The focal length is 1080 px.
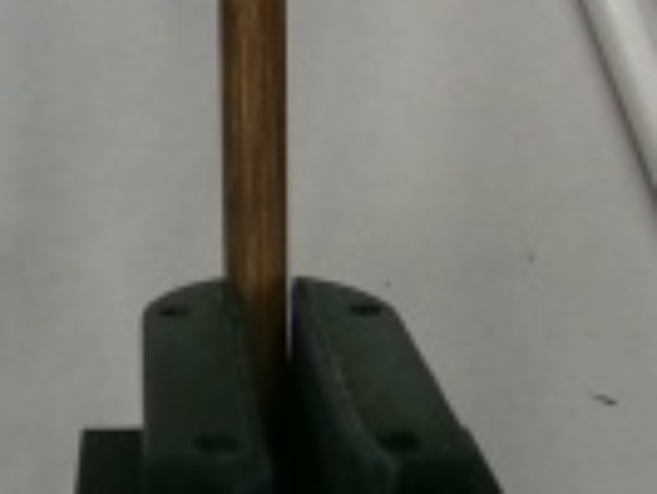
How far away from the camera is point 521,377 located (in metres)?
0.15

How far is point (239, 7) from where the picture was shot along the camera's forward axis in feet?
0.29

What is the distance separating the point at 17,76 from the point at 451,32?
0.197 feet

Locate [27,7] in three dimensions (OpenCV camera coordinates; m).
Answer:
(-0.040, -0.032, 0.138)

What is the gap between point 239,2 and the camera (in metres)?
0.09

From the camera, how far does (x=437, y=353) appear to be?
150mm

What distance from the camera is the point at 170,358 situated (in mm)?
87

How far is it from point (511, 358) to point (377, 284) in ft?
0.07

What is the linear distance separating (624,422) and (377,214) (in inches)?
1.80

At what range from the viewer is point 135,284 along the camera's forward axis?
0.459 feet

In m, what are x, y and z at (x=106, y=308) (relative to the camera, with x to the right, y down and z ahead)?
(-0.029, 0.008, 0.138)

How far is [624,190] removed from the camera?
0.16 metres

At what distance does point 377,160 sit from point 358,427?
75 mm

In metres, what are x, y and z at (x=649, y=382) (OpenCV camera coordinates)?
(0.044, 0.019, 0.158)

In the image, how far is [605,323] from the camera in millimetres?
157

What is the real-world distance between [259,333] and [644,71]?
0.09 metres

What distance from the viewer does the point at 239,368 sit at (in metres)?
0.09

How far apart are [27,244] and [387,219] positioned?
49 mm
